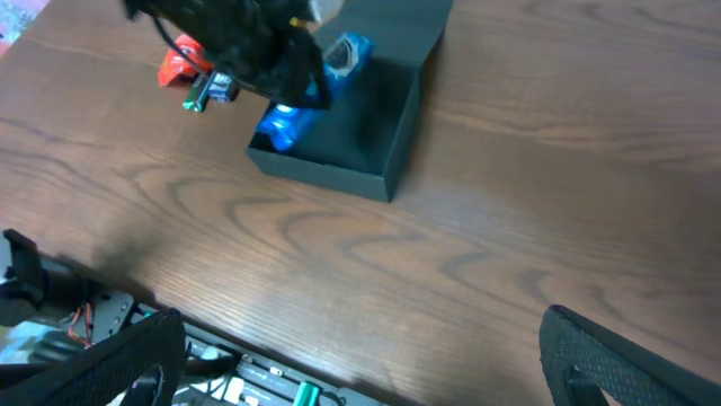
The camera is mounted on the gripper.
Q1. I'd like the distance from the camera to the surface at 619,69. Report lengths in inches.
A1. 21.2

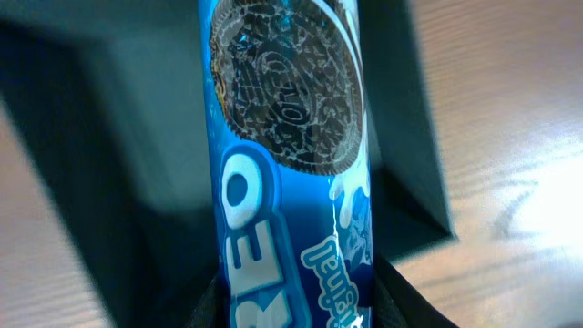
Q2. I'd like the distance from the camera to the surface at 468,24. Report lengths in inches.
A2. 9.1

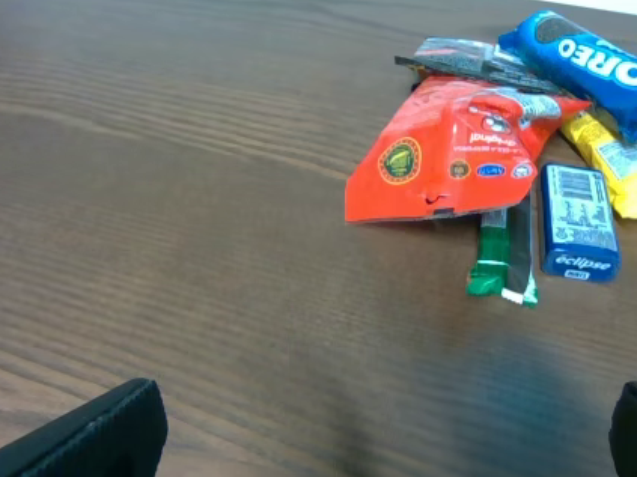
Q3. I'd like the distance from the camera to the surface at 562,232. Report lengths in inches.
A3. 10.1

